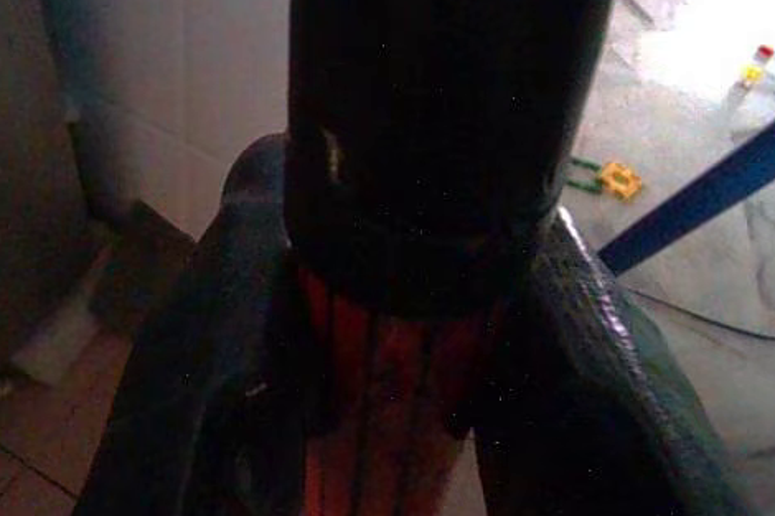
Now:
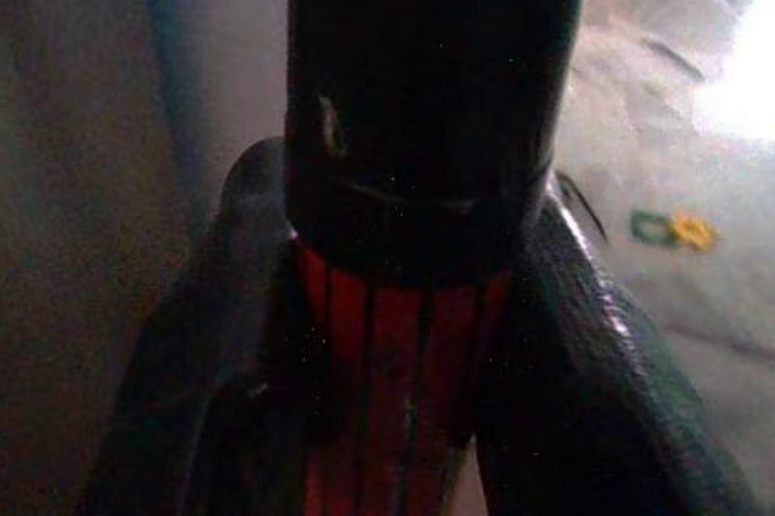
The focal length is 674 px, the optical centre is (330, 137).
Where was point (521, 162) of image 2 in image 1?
on the gripper
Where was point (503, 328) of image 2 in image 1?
on the gripper
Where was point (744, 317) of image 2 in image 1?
[657, 269]
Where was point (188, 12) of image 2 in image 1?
out of view
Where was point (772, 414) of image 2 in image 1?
hidden
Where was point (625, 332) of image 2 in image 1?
on the gripper
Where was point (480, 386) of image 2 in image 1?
on the gripper
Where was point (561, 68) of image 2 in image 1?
on the gripper
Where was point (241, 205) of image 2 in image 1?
on the gripper
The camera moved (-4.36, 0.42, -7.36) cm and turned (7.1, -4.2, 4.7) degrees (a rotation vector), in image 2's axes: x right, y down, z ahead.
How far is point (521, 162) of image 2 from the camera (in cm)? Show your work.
In image 1: it moves with the camera, so can't triangulate
Depth ≈ 5.8 cm
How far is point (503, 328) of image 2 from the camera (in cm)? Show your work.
In image 1: it moves with the camera, so can't triangulate
Depth ≈ 6.7 cm
